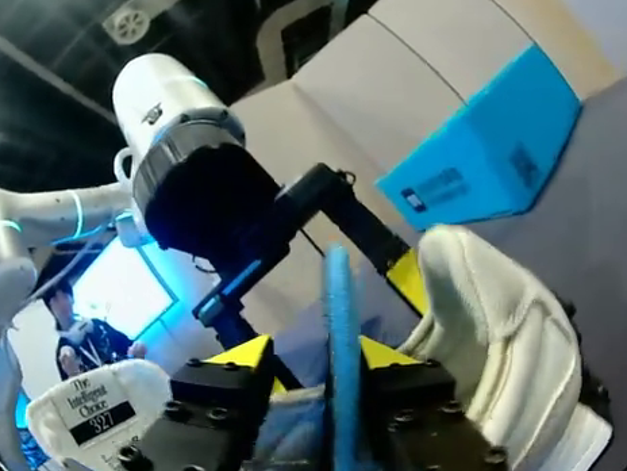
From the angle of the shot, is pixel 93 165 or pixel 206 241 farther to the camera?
pixel 93 165

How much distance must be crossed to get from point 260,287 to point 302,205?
1674mm

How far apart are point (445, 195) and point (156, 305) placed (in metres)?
1.933

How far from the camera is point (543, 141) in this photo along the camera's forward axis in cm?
27.5

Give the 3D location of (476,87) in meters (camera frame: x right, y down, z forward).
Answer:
(1.115, -1.011, 1.523)

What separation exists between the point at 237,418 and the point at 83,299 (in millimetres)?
2347

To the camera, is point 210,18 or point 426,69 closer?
point 426,69

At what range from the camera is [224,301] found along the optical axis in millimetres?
174

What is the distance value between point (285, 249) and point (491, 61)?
6.749 ft

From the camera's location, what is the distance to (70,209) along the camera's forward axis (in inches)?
15.48

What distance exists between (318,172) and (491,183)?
0.841ft

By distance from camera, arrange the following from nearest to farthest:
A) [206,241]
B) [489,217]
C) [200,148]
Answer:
[200,148] < [206,241] < [489,217]

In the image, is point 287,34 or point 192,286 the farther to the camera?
point 287,34

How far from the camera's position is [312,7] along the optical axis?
3861 millimetres

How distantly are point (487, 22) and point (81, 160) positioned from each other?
17.761ft

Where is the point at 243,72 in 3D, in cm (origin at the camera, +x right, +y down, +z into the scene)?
(-130.0, -303.0, 457.0)

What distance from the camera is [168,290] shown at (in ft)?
5.780

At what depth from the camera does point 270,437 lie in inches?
4.06

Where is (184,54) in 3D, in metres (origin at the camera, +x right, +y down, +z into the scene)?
(-2.052, -2.855, 3.510)

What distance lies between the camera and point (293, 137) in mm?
1748

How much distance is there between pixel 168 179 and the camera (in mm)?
112

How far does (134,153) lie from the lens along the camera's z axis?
0.206 meters

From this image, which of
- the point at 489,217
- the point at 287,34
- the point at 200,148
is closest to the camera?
the point at 200,148
